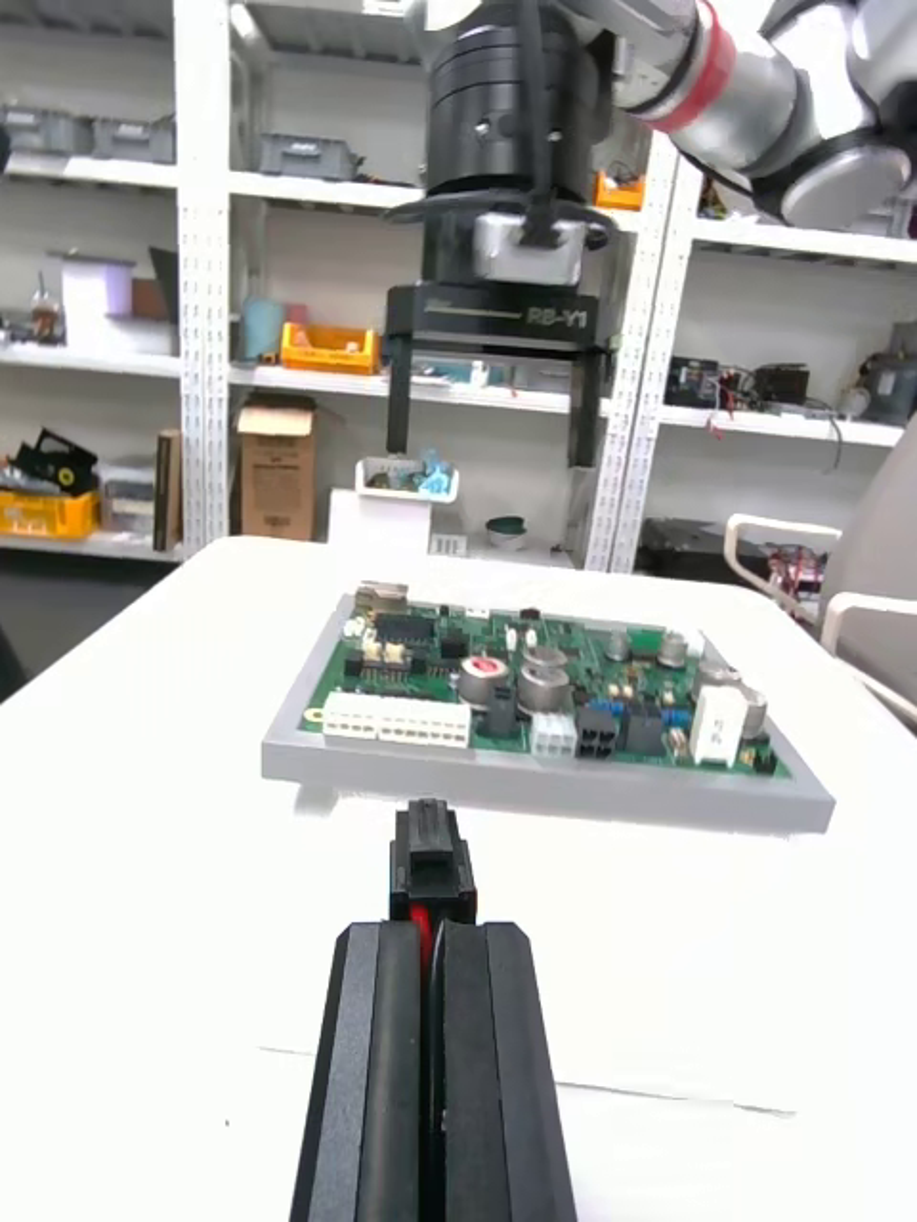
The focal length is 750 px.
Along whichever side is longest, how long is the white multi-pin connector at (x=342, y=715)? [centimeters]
5
